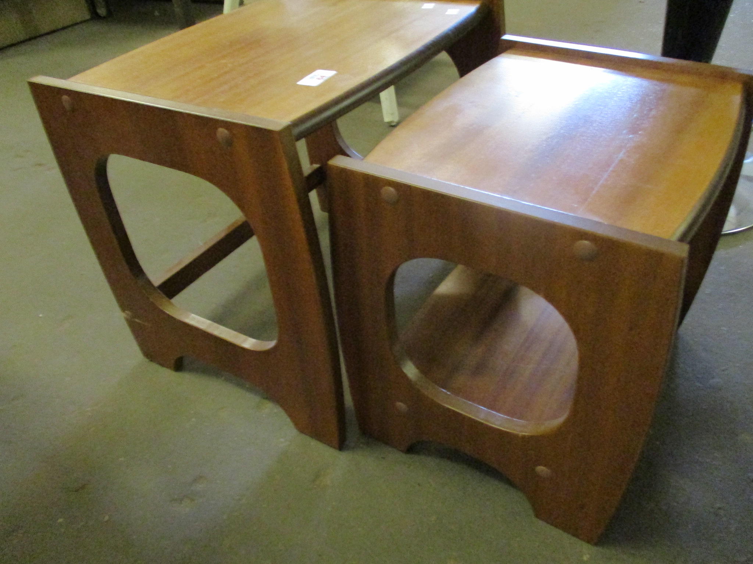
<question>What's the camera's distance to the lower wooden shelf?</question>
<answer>0.965 m</answer>
